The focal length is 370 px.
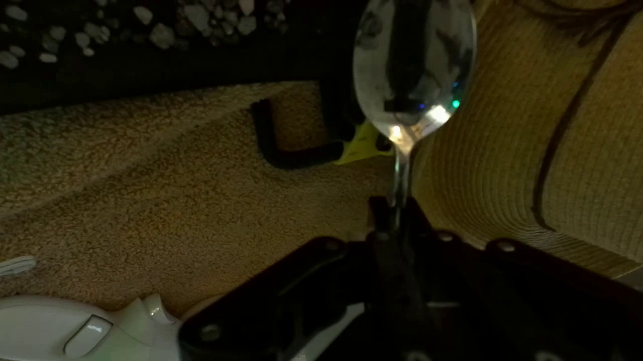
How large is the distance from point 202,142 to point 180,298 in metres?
0.160

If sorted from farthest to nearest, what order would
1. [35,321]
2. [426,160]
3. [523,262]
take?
1. [35,321]
2. [426,160]
3. [523,262]

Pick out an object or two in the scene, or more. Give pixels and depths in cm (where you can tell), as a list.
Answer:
- straw hat [577, 126]: 18.3 cm
- silver spoon [414, 65]
- black tray [151, 82]: 15.9 cm

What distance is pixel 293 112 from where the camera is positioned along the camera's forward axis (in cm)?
20.5

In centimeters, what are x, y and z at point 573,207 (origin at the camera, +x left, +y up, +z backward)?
(-13.7, -1.5, -20.3)

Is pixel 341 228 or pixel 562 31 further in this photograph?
pixel 341 228

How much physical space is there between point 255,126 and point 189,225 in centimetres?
8.8

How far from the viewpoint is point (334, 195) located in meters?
0.270

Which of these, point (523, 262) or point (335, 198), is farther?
point (335, 198)

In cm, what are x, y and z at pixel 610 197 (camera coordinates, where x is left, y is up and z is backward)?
(-14.4, -0.8, -18.5)

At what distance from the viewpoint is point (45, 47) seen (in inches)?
5.49

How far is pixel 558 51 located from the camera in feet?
0.601

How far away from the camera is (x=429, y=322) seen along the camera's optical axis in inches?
3.10

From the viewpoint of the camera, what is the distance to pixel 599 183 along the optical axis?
7.29 inches

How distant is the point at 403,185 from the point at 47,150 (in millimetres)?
164

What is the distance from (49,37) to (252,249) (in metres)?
0.188

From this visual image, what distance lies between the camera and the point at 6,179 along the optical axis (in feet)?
0.572

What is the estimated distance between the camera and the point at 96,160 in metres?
0.179
